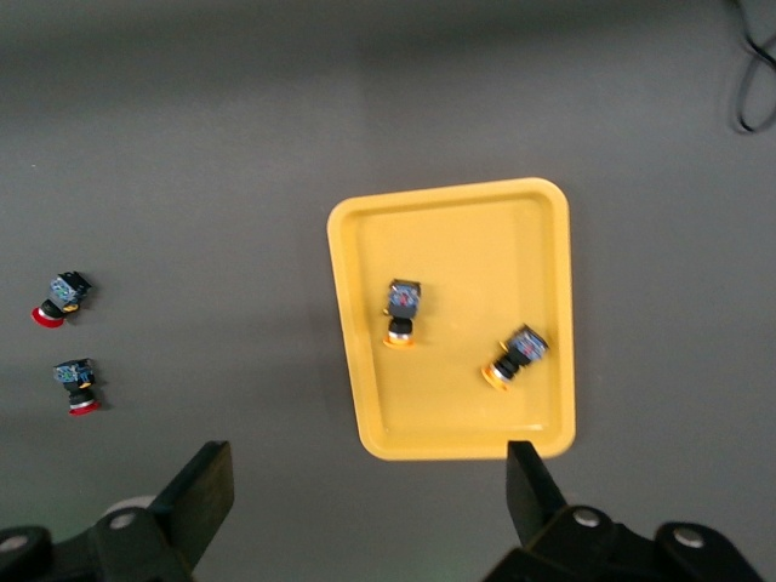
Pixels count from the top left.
Width-wise, the yellow tray comes in at 26.6 cm.
In camera coordinates, the yellow tray has a depth of 54.5 cm.
